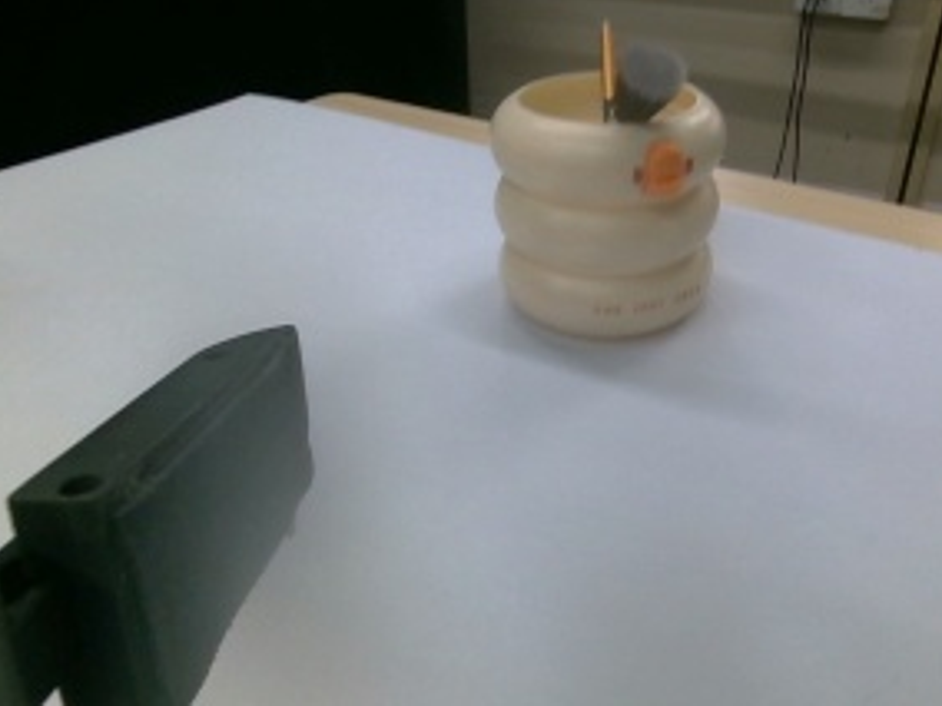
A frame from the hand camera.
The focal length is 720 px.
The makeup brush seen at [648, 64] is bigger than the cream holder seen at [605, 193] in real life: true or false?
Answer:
False.
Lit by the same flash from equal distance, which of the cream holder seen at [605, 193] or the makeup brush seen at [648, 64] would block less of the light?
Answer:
The makeup brush.
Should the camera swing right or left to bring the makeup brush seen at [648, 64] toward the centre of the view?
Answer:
Right.
